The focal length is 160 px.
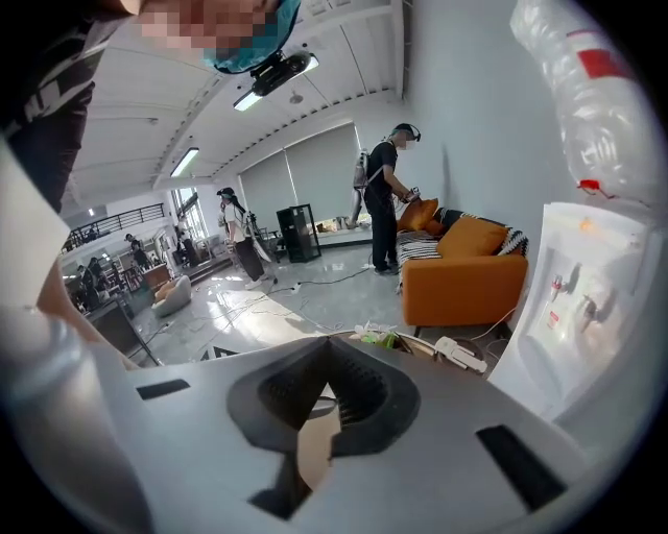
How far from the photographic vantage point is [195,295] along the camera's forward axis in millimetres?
2437

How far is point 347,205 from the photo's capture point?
3.246 metres

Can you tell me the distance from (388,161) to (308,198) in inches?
97.15

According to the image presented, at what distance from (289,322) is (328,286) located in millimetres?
680

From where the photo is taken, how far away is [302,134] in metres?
2.816

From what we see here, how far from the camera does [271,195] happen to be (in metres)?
3.742

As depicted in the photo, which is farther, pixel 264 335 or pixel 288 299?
pixel 288 299

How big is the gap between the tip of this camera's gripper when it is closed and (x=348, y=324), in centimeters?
119.7

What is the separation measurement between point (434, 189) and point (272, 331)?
2.789 metres

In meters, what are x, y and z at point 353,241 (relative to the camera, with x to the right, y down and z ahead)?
(0.468, -0.465, 3.393)

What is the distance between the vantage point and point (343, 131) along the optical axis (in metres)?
2.672

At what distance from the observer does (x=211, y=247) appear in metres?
4.328

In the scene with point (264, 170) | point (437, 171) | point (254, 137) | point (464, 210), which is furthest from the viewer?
point (264, 170)

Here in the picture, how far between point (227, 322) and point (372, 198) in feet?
6.816

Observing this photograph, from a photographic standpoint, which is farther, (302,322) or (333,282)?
(333,282)

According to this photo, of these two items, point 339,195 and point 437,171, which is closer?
point 437,171

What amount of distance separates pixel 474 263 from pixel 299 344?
866 millimetres

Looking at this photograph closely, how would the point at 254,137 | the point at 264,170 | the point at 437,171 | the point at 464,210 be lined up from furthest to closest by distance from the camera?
the point at 264,170 > the point at 254,137 > the point at 437,171 > the point at 464,210

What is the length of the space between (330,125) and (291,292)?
3.291 meters

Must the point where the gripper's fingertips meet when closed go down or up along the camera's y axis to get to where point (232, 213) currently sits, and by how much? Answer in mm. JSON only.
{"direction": "up", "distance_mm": 754}

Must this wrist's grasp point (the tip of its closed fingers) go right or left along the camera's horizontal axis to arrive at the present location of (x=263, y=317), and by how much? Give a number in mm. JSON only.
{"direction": "left", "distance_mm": 705}

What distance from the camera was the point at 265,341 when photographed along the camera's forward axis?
1.185 meters

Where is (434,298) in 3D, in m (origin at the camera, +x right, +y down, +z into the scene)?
(0.540, 0.190, 0.731)

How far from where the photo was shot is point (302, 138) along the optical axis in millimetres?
2893

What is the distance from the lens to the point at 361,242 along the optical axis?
333.5 centimetres

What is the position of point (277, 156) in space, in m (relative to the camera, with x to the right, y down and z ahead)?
(-1.333, -2.584, 3.314)

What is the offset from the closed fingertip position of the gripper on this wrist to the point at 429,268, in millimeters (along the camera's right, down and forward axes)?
(479, -25, 583)
